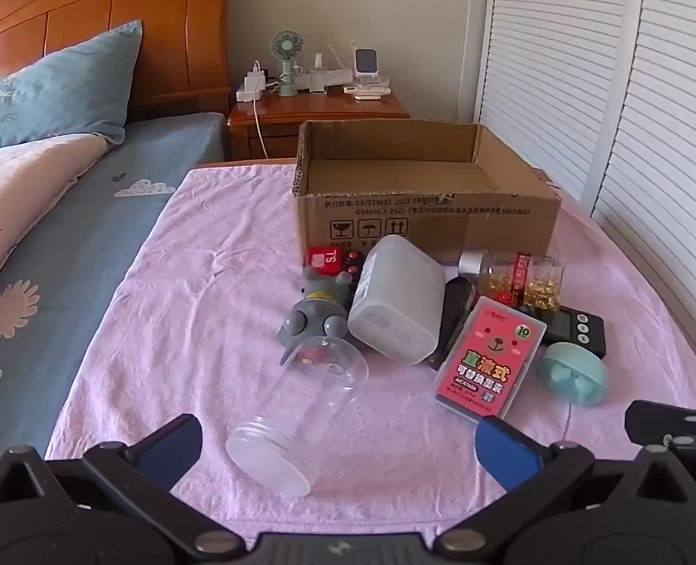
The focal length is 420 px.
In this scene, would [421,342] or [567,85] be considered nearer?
[421,342]

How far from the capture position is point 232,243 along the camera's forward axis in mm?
425

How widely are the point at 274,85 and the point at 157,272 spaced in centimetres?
100.3

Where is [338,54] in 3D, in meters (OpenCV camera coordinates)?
(-0.028, -0.774, 1.272)

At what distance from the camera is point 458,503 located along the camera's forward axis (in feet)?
0.706

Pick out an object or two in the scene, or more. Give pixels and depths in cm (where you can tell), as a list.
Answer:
- white case (398, 307): 27.7 cm
- teal round case (573, 375): 26.9 cm
- clear plastic cup (297, 420)
- open cardboard box (423, 217): 36.4 cm
- nightstand (317, 111): 104.0 cm
- grey toy (314, 313): 28.8 cm

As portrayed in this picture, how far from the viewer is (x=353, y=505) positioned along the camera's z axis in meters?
0.215

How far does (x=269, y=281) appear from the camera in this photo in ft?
1.244

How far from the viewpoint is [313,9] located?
116.6 centimetres

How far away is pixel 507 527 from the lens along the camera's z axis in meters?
0.059

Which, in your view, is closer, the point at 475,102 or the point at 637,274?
the point at 637,274

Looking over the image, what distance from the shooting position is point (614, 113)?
2.065 ft

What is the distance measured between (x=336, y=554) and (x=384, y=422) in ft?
0.710

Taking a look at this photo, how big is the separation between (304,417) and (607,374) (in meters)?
0.228

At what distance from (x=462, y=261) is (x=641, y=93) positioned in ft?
1.836

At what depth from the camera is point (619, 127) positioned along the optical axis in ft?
2.053

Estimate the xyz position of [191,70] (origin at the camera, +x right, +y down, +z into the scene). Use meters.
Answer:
(-0.457, -0.640, 1.072)

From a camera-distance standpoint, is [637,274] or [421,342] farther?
[637,274]
